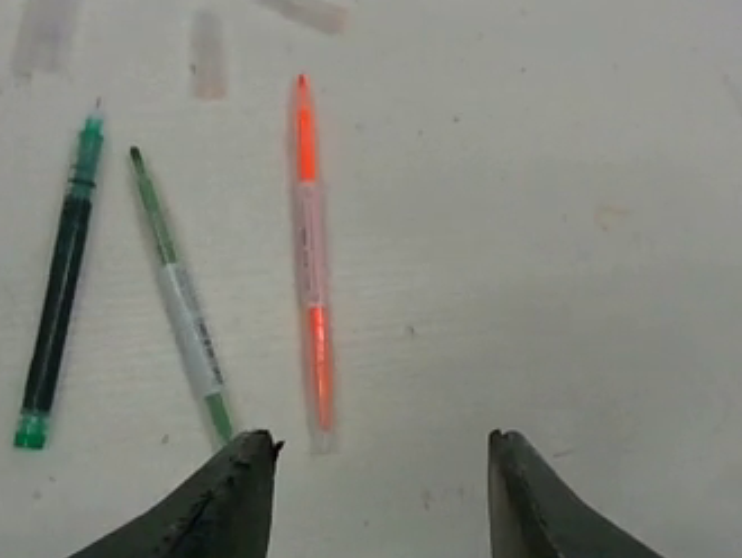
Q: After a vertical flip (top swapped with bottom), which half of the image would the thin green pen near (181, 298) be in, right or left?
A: left
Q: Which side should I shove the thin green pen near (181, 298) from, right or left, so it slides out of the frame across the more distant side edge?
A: left
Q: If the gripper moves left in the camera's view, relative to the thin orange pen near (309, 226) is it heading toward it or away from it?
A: toward it
